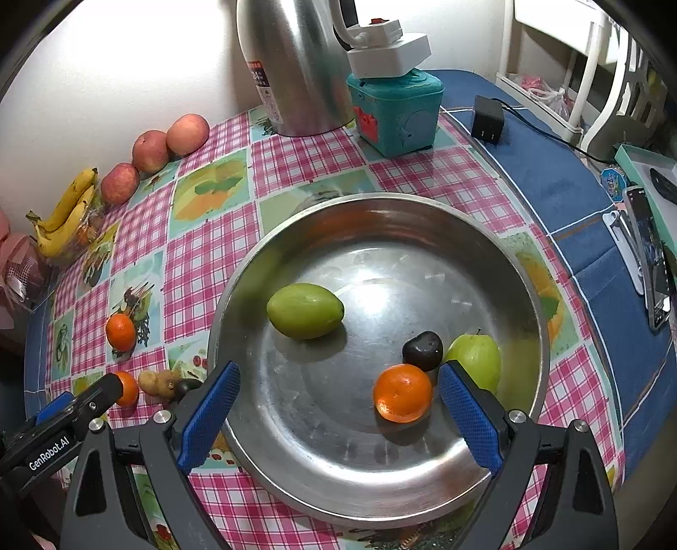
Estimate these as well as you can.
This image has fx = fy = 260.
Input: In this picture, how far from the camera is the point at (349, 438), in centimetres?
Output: The depth is 15.8 centimetres.
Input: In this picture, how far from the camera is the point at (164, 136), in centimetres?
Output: The depth is 30.6 centimetres.
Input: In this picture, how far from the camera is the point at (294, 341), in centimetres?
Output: The depth is 19.0 centimetres.
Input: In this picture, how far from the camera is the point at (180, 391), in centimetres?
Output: The depth is 16.4 centimetres.
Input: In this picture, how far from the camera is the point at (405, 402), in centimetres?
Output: The depth is 13.3 centimetres.
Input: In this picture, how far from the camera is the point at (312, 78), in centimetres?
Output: The depth is 21.6 centimetres.
